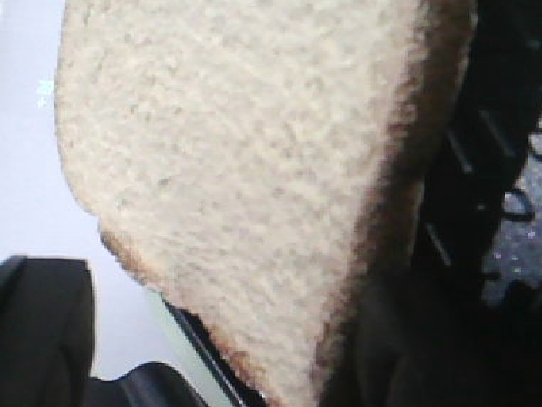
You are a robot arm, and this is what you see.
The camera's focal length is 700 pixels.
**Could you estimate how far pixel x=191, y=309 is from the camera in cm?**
16.0

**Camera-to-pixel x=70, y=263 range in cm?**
11.3

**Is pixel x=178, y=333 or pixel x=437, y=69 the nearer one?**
pixel x=437, y=69

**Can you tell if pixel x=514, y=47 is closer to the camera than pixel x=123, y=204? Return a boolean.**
true

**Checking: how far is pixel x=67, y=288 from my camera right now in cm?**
10.6

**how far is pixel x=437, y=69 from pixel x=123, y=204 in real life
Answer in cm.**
9.5

